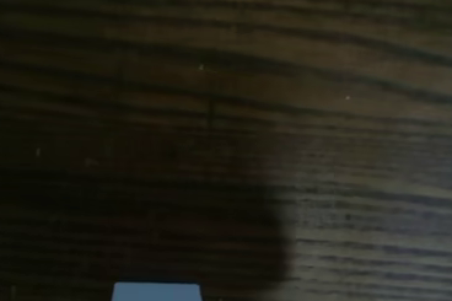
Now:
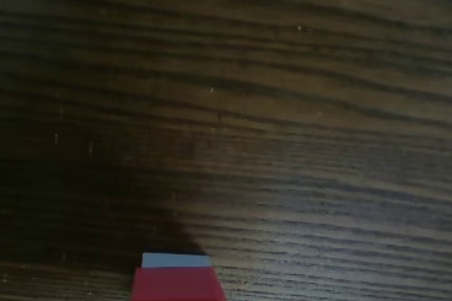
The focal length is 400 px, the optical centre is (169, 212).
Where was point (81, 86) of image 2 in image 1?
[19, 65]
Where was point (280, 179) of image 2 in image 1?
[293, 187]
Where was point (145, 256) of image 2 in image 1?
[117, 286]
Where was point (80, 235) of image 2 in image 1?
[32, 263]
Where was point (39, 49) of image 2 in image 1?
out of view
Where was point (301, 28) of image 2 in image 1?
out of view
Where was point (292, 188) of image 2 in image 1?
[309, 198]
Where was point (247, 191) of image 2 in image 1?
[249, 202]
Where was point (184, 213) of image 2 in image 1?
[167, 232]
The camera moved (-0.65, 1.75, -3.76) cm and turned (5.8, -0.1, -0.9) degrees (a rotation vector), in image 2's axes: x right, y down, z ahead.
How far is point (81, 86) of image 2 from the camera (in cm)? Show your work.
In image 1: (19, 65)
Lens distortion: small
Corrected for the turn = (19, 65) rotated by (-5.8, 0.1, 0.9) degrees = (26, 107)
Parallax in x = 26 - 81 = -55 px
Pixels from centre = 26 - 169 = -143 px
Depth = (focal length * move right - pixels from centre * move ahead) / parallax = (400 * (-0.65) - (-143) * (-3.76)) / (-55) = (-260 - 537.68) / (-55) = -797.68 / (-55) = 14.5 cm
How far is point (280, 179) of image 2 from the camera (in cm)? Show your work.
In image 1: (293, 187)
Lens distortion: small
Corrected for the turn = (293, 187) rotated by (-5.8, 0.1, 0.9) degrees = (294, 229)
Parallax in y = 229 - 179 = 50 px
Pixels from centre = 229 - 212 = 17 px
Depth = (focal length * move down - pixels from centre * move ahead) / parallax = (400 * 1.75 - 17 * (-3.76)) / 50 = (700 - (-63.92)) / 50 = 763.92 / 50 = 15.3 cm
